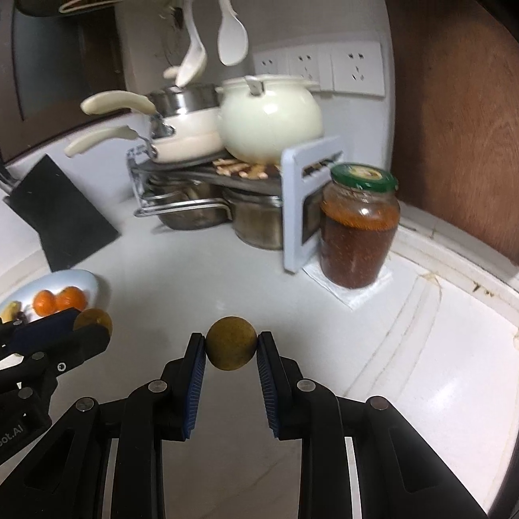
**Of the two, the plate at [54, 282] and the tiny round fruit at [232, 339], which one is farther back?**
plate

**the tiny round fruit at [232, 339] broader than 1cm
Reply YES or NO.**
YES

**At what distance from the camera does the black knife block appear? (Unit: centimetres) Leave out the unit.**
40.0

